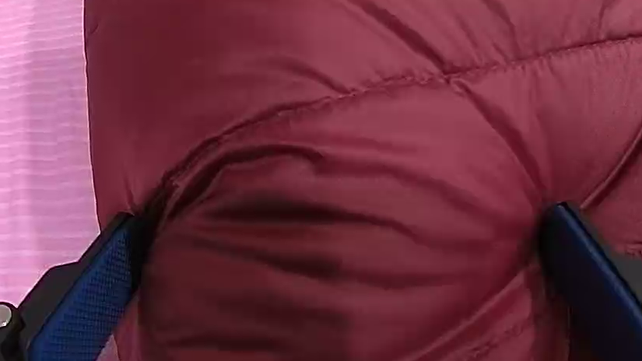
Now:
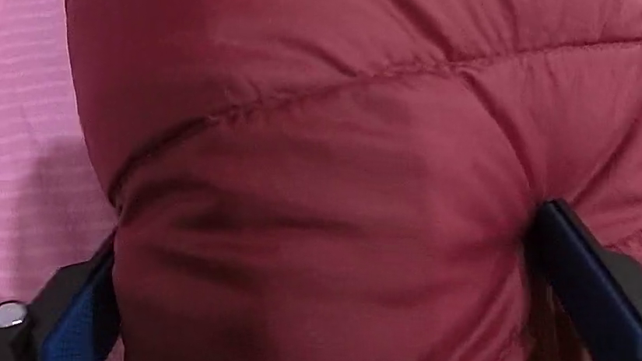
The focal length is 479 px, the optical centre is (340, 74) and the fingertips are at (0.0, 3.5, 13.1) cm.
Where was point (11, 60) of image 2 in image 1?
[68, 51]
